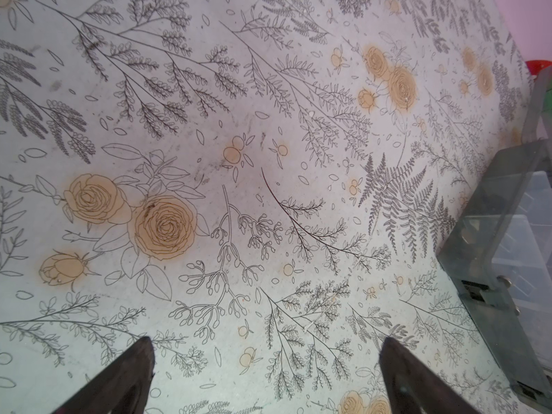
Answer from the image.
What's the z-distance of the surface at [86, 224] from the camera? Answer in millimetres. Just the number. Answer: 131
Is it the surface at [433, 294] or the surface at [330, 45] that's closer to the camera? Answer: surface at [330, 45]
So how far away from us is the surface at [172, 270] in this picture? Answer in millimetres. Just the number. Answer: 150
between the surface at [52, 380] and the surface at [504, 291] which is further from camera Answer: surface at [504, 291]
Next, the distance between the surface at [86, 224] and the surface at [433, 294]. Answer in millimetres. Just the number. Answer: 332
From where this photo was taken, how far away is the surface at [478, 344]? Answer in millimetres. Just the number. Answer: 307
